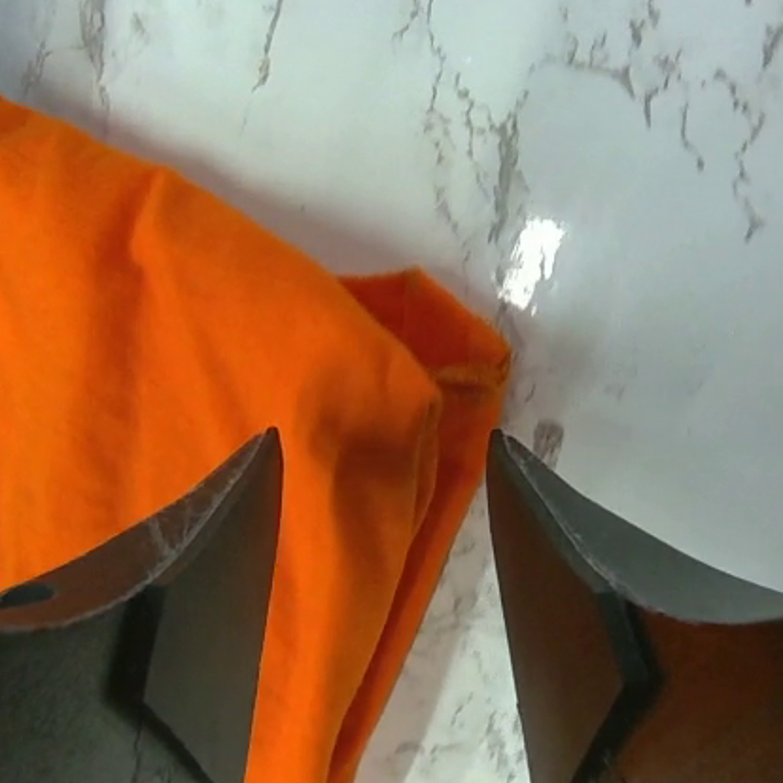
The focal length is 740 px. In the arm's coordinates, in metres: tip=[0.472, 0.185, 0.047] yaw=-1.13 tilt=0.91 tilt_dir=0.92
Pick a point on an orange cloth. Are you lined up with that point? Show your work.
Orange cloth: pixel (95, 337)
Going straight down, the gripper lands at: (398, 450)
Offset right in the image ≈ -0.093 m
Offset up in the image ≈ 0.021 m
Image right, in the arm's axes = (cos(yaw), sin(yaw)) = (cos(-1.13), sin(-1.13)) = (0.427, -0.904)
Image up, in the arm's axes = (-sin(yaw), cos(yaw)) = (0.904, 0.427)
Move = offset right × image right + offset up × image up = -0.093 × (0.427, -0.904) + 0.021 × (0.904, 0.427) = (-0.021, 0.093) m
Target = tip + move = (0.472, 0.185) + (-0.021, 0.093) = (0.451, 0.278) m
Distance to move = √((-0.021)² + 0.093²) = 0.095 m
Lined up (within 0.02 m)? 0.095 ≥ 0.02, so no
